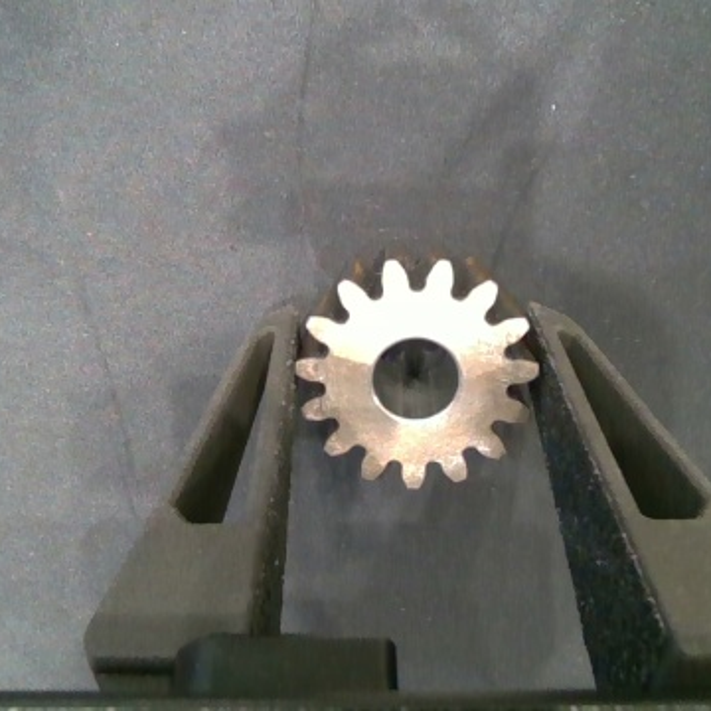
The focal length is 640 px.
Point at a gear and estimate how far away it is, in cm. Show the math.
Pixel: (423, 315)
Edge pixels: (394, 461), (444, 262)
Size in pixels = √((444 − 394)² + (461 − 262)²) = 205 px
Actual size ≈ 3.7 cm
Distance = focal length × actual size ÷ size in pixels = 640 × 3.7 ÷ 205 = 11.6 cm
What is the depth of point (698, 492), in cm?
7.8
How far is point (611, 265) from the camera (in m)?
0.125
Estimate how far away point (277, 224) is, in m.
0.128
